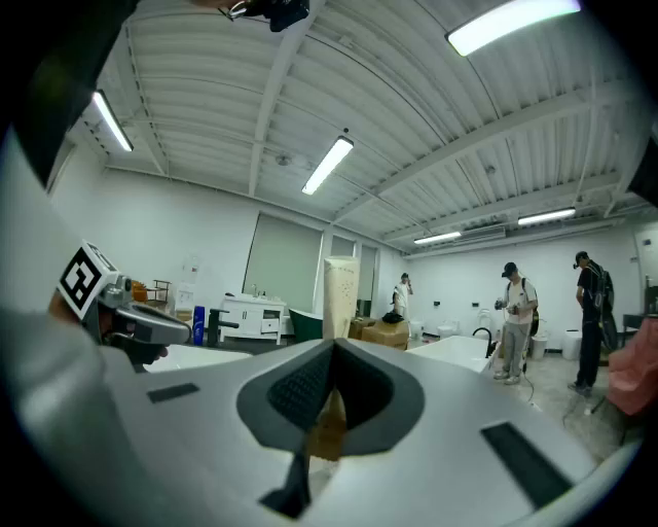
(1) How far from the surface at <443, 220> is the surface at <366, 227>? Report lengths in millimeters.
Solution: approx 2004 mm
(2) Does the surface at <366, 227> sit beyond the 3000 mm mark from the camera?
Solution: Yes
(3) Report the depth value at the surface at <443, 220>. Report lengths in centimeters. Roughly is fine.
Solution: The depth is 302 cm.
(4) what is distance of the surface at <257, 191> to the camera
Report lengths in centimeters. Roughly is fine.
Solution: 285 cm.
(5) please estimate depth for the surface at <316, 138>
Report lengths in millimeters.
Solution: Looks like 1692 mm.
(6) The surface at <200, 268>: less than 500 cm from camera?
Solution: Yes
